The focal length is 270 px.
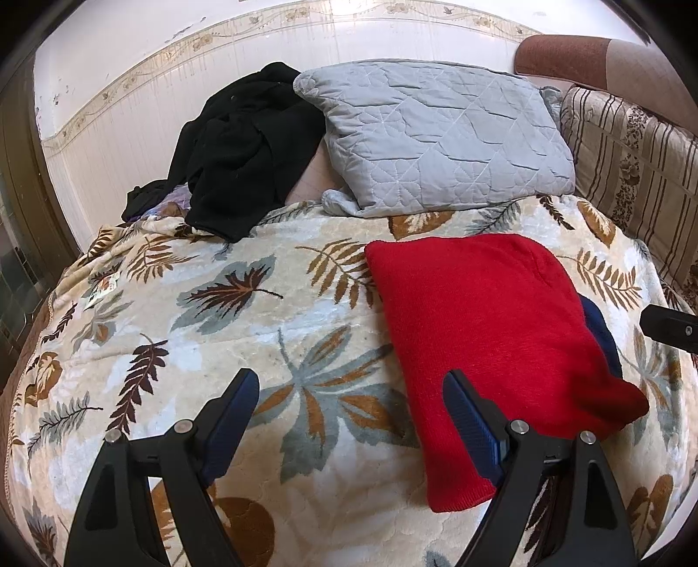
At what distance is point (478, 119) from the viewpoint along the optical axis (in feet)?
1.234

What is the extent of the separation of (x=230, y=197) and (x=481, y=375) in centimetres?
48.2

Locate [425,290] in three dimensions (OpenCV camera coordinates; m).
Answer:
(0.061, -0.008, 0.206)

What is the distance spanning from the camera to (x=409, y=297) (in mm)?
211

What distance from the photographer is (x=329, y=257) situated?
0.356 metres

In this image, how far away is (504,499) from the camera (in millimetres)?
42

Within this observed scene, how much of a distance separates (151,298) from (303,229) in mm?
267

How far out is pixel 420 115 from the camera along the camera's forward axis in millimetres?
370

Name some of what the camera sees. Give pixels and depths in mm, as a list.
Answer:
- leaf-print blanket [279, 323]: 275 mm

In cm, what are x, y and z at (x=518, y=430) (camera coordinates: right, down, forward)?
(5.4, 4.1, 6.5)

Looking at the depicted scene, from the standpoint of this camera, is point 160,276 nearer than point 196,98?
Yes

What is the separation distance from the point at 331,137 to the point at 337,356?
383mm

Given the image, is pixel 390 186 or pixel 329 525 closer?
pixel 329 525

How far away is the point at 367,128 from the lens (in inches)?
14.52

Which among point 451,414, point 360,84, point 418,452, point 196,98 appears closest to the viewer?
point 451,414

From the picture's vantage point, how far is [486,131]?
0.376 metres

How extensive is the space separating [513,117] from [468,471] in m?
0.620

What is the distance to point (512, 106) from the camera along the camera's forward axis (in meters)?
0.382
